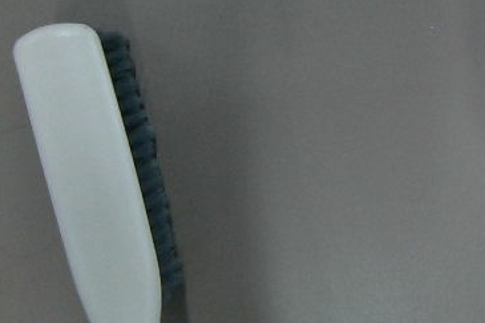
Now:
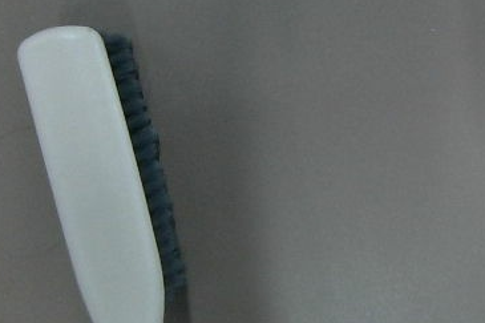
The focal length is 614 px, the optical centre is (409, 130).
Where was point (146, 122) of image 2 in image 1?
[143, 120]
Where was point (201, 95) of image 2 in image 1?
[198, 92]
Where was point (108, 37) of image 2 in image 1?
[104, 35]
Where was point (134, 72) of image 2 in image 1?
[131, 70]
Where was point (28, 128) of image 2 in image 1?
[25, 126]
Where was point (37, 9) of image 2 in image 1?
[34, 7]
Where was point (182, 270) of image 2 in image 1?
[180, 269]
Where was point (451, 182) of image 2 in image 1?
[449, 180]
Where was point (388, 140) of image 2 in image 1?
[386, 138]
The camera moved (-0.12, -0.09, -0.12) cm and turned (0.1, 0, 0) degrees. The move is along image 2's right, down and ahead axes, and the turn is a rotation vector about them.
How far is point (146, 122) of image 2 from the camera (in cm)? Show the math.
In image 1: (143, 120)
Lens distortion: small
Corrected for the turn = (143, 120) rotated by (-0.1, 0, 0) degrees = (143, 121)
Disparity in x = 143 - 146 = -3 px, too small to triangulate
Depth ~ 32.9 cm
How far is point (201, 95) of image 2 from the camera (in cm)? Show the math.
In image 1: (198, 92)
Lens distortion: small
Corrected for the turn = (198, 92) rotated by (-0.1, 0, 0) degrees = (198, 93)
Disparity in x = 198 - 201 = -3 px, too small to triangulate
Depth ~ 33.7 cm
